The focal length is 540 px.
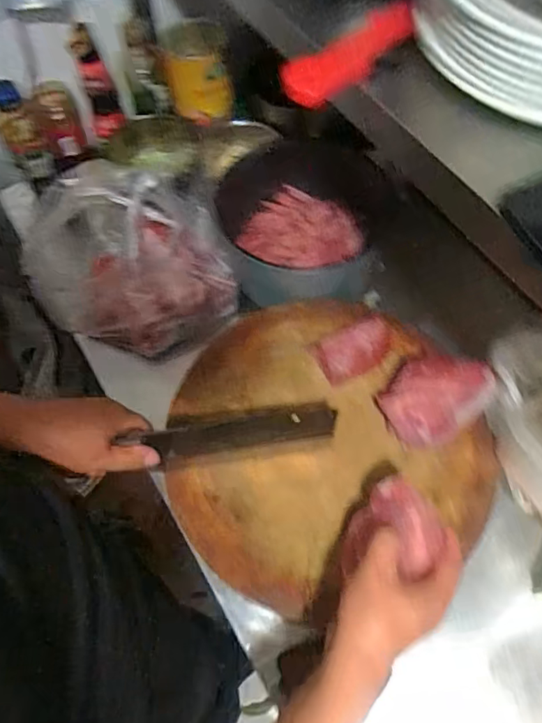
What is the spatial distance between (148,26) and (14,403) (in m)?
0.63

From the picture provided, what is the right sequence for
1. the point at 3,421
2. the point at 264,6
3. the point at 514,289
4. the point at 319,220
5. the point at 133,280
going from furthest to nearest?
1. the point at 514,289
2. the point at 319,220
3. the point at 133,280
4. the point at 264,6
5. the point at 3,421

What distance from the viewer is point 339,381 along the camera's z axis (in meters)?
0.66

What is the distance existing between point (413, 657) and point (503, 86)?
2.241 ft

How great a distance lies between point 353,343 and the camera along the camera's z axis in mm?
632

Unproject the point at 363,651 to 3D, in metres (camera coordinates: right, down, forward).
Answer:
(0.070, 0.218, 0.404)

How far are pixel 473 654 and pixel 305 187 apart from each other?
69.5cm

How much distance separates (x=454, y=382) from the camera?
1.880 feet

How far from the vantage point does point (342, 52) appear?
1.391 feet

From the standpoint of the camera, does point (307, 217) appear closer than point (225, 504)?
No

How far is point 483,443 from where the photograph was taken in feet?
1.97

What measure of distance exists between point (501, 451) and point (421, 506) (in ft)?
0.51

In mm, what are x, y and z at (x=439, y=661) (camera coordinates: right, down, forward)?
(222, 397, 709)

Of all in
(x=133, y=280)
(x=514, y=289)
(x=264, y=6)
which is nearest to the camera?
(x=264, y=6)

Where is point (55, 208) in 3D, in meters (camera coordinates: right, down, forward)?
(-0.322, -0.229, 0.802)

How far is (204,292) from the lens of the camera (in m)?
0.73

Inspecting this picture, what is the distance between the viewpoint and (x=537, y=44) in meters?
0.32

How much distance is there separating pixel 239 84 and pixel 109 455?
1.947ft

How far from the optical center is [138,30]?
2.610 ft

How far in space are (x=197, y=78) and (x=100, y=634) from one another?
78.0 cm

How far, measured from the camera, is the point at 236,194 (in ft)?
2.79

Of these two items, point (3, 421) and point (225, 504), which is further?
point (225, 504)

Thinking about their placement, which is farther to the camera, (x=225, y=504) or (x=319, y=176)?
(x=319, y=176)
